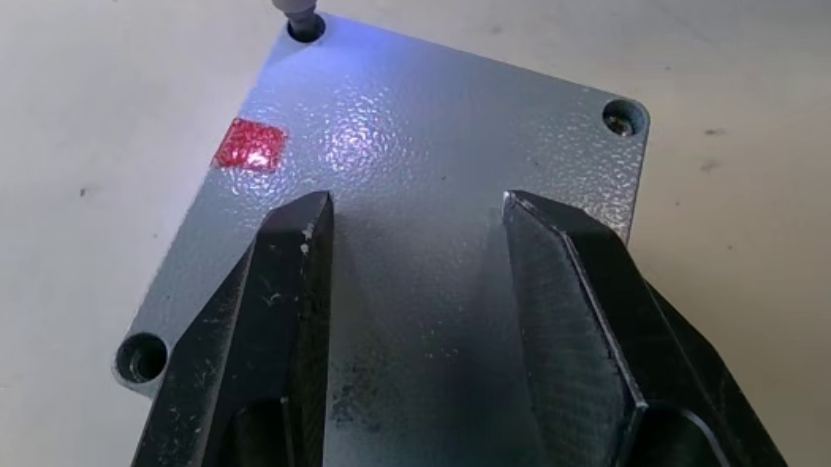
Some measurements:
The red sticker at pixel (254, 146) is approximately 1.1 cm in width.
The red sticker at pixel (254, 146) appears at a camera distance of 11.1 cm.
